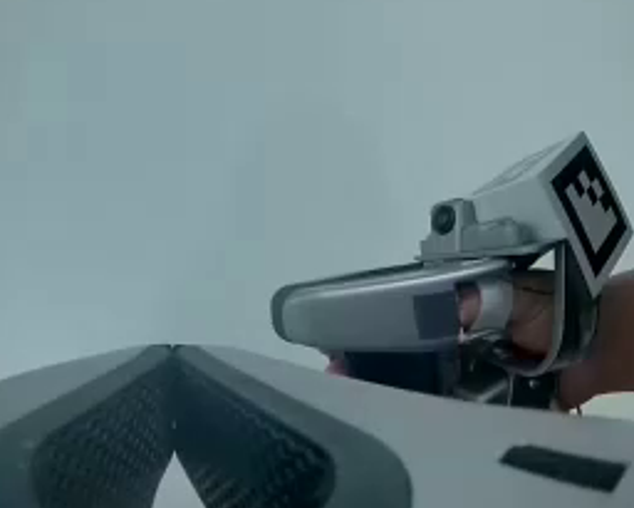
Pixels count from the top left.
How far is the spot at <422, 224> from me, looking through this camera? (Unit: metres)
0.879 metres
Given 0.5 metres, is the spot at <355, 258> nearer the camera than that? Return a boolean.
false
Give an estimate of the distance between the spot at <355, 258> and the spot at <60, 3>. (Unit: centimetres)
111.9 centimetres
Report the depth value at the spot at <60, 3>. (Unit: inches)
30.2 inches
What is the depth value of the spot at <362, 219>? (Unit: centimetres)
86.5 centimetres
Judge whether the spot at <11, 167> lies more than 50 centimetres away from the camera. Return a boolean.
true
